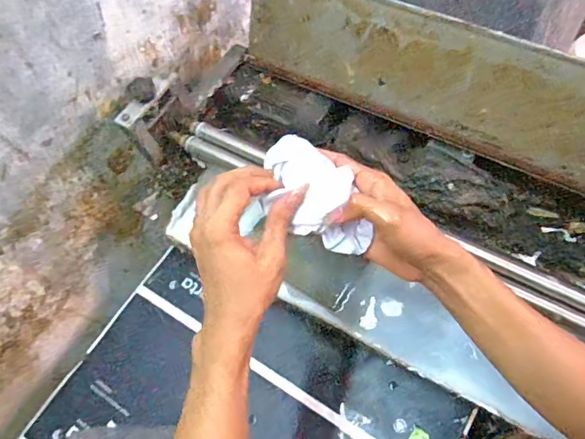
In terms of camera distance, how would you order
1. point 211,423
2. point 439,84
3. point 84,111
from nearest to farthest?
point 211,423 < point 439,84 < point 84,111

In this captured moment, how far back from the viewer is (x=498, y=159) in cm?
67.7

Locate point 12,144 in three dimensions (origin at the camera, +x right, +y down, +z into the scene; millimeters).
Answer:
(-376, -105, 691)

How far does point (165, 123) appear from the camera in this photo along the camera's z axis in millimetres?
769

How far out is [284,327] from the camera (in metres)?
0.792

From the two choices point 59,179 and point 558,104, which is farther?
point 59,179

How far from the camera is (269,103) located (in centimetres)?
83.0

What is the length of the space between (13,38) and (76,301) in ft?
1.560

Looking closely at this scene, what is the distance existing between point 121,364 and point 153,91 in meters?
0.464

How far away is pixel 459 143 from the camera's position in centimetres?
69.4

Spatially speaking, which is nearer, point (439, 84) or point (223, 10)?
point (439, 84)

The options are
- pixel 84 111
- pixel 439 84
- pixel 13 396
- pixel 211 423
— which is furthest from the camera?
pixel 13 396

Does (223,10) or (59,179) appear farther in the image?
(223,10)

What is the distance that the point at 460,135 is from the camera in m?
0.688

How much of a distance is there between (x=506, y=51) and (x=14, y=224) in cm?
75.6

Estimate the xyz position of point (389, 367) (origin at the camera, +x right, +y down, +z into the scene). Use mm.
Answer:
(163, 241, 741)

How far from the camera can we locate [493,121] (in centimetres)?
65.3

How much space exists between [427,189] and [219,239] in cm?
45.8

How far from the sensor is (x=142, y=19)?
2.568 feet

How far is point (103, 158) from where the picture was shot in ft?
2.736

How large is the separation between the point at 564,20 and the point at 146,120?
114.4 cm

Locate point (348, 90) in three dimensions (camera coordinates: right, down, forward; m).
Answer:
(0.099, -0.215, 0.751)

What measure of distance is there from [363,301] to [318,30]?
45.0 cm
